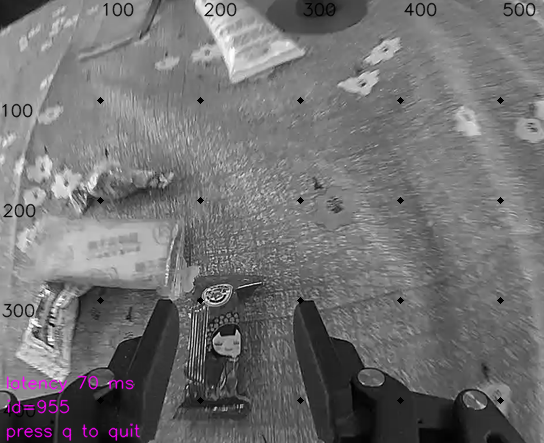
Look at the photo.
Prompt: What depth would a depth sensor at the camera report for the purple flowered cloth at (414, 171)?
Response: Approximately 16.3 centimetres.

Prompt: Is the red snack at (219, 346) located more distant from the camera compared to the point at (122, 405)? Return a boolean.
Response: True

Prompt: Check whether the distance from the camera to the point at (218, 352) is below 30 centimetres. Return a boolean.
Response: True

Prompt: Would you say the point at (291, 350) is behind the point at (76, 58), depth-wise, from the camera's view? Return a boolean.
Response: False

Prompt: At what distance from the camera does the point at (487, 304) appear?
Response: Approximately 12.7 centimetres.

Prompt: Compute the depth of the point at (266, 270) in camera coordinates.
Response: Approximately 16.2 centimetres.

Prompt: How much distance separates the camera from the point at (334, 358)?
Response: Approximately 8.8 centimetres.

